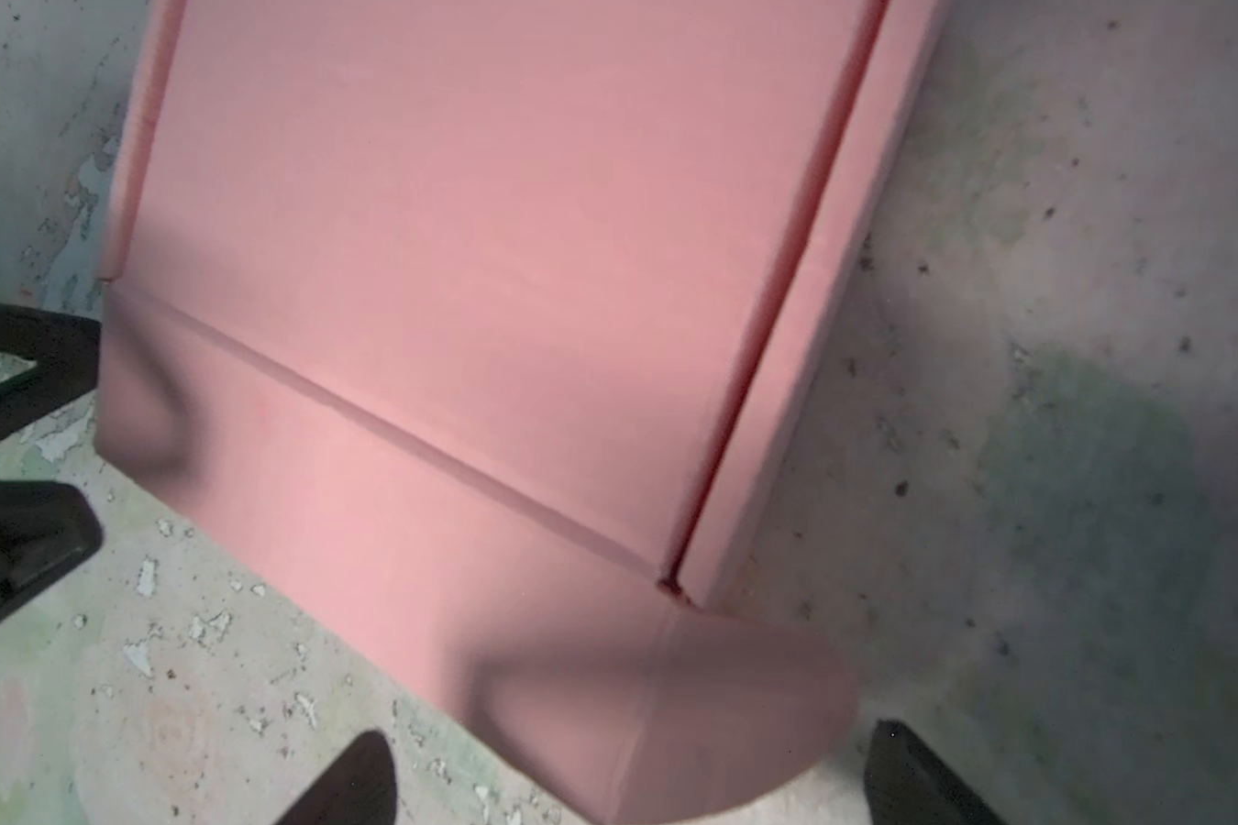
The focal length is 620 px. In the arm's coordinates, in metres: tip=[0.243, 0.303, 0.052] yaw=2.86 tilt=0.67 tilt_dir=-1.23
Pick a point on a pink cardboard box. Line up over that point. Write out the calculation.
Pink cardboard box: pixel (531, 71)
Where the gripper would land: (616, 760)
Offset right in the image ≈ -0.011 m
Offset up in the image ≈ 0.100 m
Image right, in the arm's axes = (cos(yaw), sin(yaw)) = (cos(2.86), sin(2.86)) = (-0.961, 0.278)
Image up, in the arm's axes = (-sin(yaw), cos(yaw)) = (-0.278, -0.961)
Move = offset right · image right + offset up · image up = -0.011 · (-0.961, 0.278) + 0.100 · (-0.278, -0.961) = (-0.017, -0.099) m
Goal = tip + move = (0.243, 0.303) + (-0.017, -0.099) = (0.226, 0.204) m
Distance to move = √((-0.017)² + (-0.099)²) = 0.100 m
Already lined up (within 0.02 m)? 0.100 ≥ 0.02, so no
